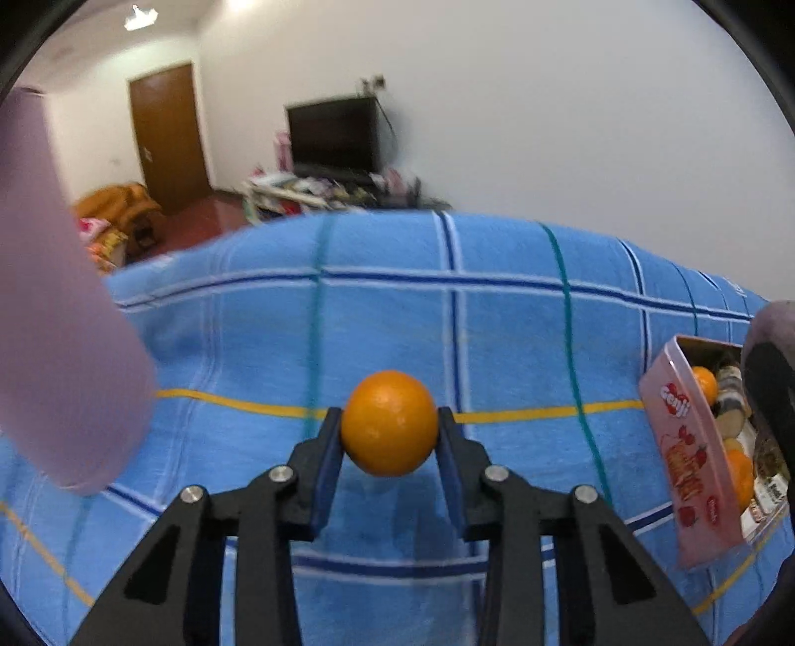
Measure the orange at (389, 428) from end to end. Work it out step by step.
Real size: about 3.8 cm
Opposite edges: (389, 370), (389, 477)
Apparent size = 477 - 370 = 107 px
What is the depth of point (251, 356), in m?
0.16
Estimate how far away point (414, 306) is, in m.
0.17
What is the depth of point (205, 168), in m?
2.96
